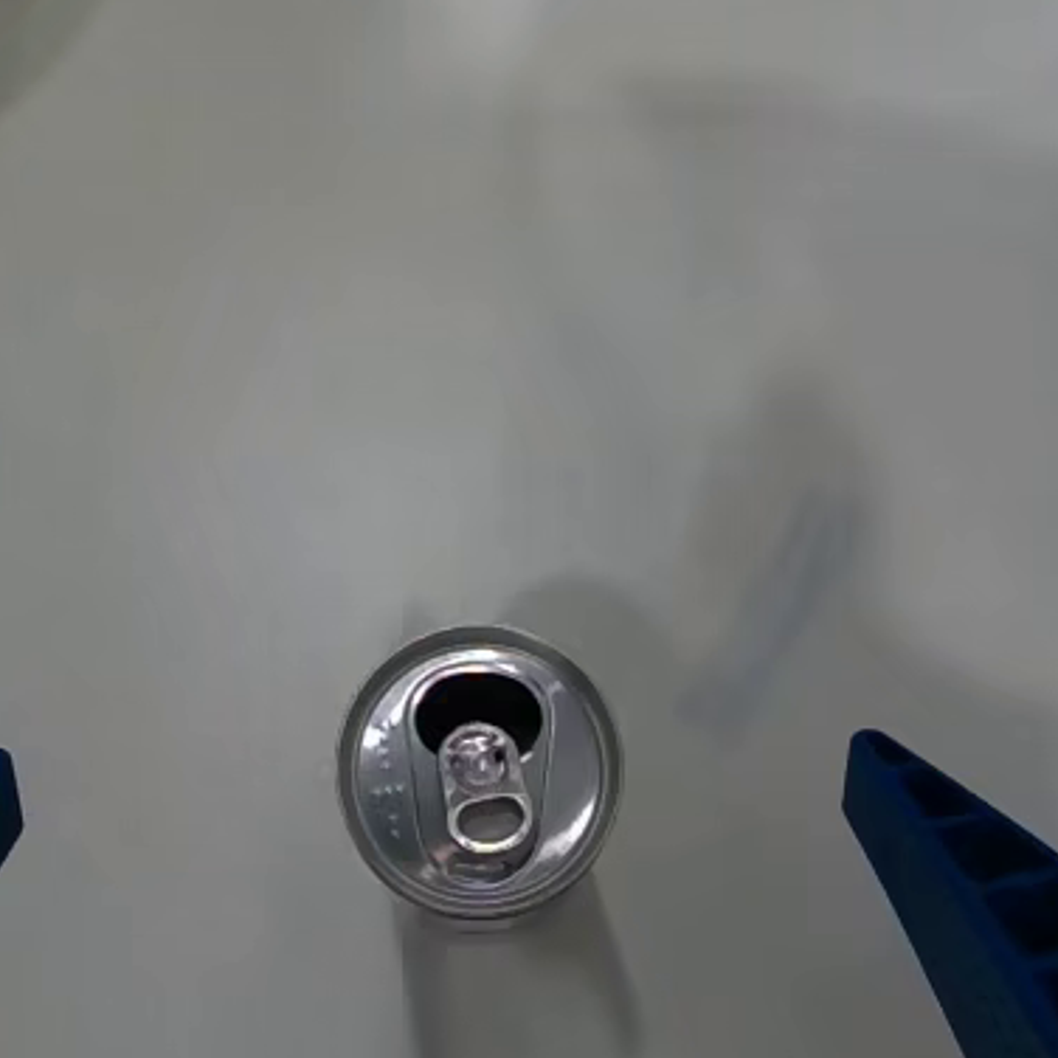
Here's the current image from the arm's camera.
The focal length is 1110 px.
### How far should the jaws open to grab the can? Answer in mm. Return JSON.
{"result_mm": 52}

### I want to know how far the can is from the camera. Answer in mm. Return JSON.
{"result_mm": 201}

